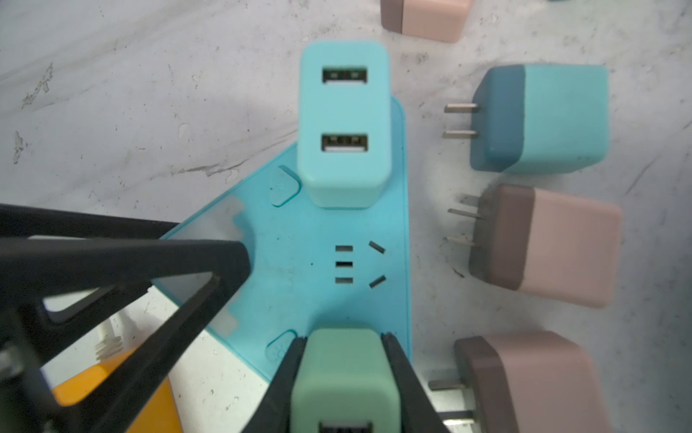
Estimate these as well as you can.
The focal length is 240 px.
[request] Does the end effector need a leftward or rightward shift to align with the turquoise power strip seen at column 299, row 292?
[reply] Left
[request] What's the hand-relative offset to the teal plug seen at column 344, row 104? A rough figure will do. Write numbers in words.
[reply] Zero centimetres to the right, eight centimetres up, one centimetre forward
